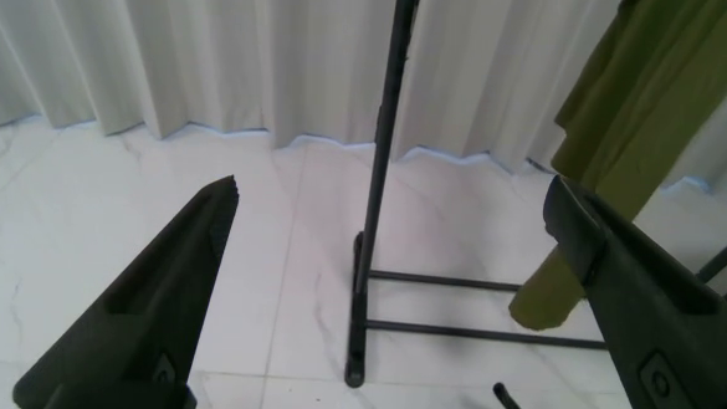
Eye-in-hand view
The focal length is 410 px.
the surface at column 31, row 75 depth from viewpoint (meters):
1.184
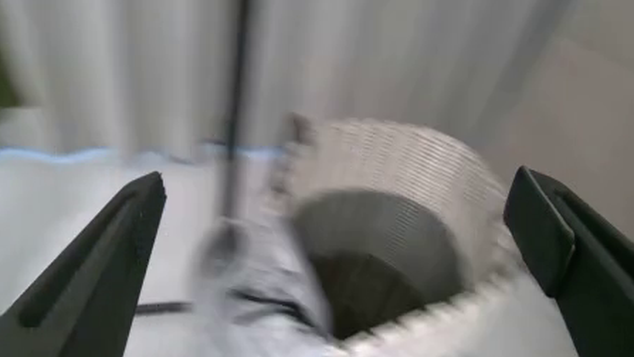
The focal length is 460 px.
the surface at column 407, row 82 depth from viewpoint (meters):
1.451
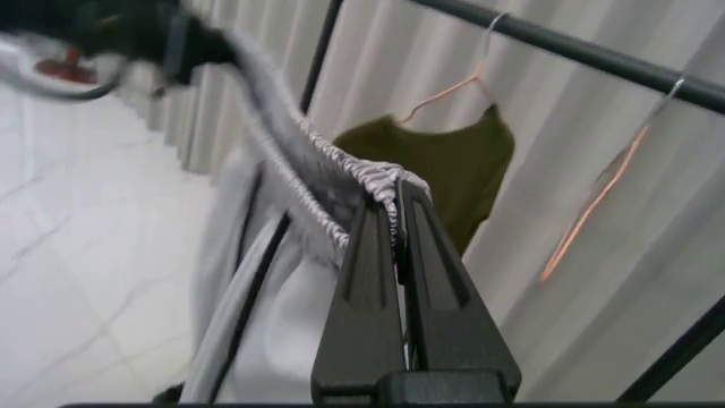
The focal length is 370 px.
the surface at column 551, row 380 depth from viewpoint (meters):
1.106
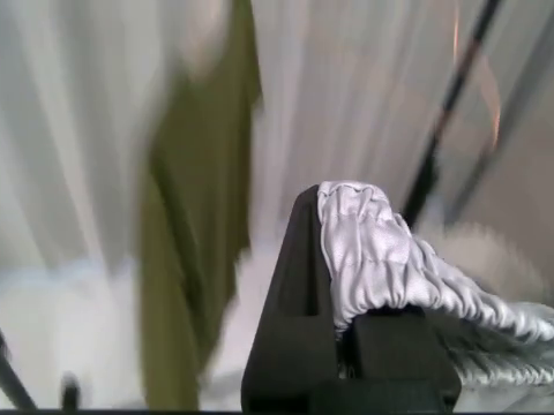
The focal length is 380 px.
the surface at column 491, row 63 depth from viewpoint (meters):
1.436
